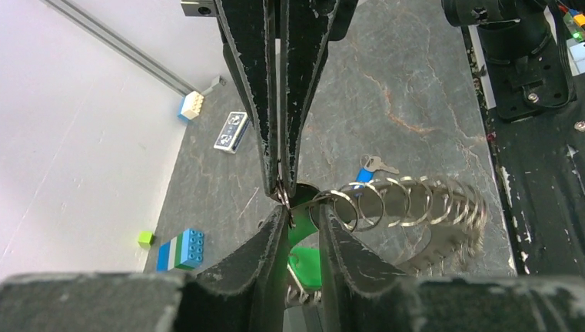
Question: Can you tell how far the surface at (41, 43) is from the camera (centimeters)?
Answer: 72.7 centimeters

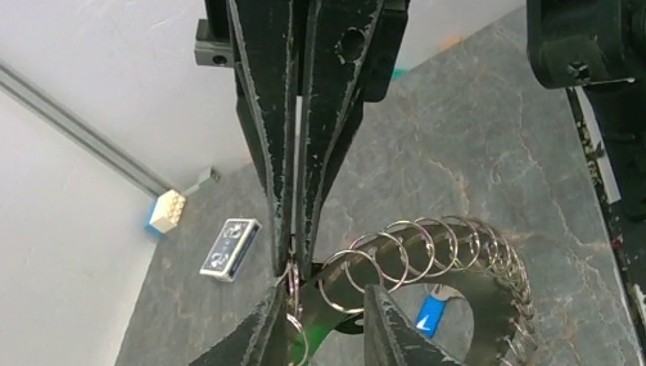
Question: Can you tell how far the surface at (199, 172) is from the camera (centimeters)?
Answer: 101.8 centimeters

